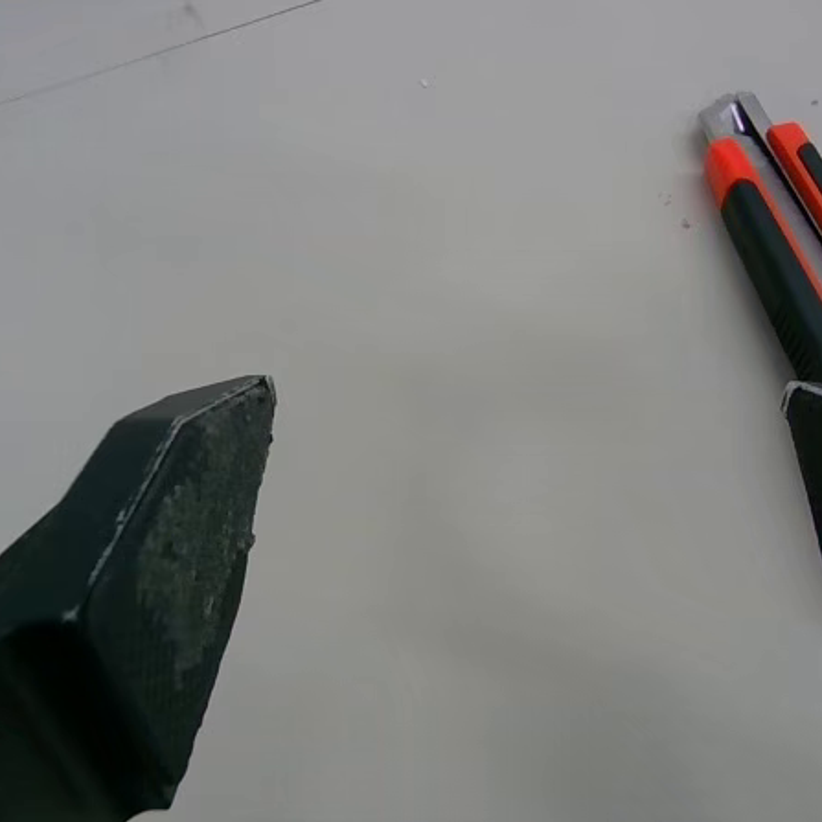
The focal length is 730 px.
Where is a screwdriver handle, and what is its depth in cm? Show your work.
Location: (819, 348)
Endpoints: (754, 285), (805, 260)
Span in the image = √((805 − 754)² + (285 − 260)²) = 57 px
True span ≈ 1.4 cm
Depth = focal length × true span / span in the image = 730 × 1.4 / 57 = 17.9 cm
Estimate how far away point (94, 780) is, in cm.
6.2
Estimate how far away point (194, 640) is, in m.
0.070
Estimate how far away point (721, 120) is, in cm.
23.5
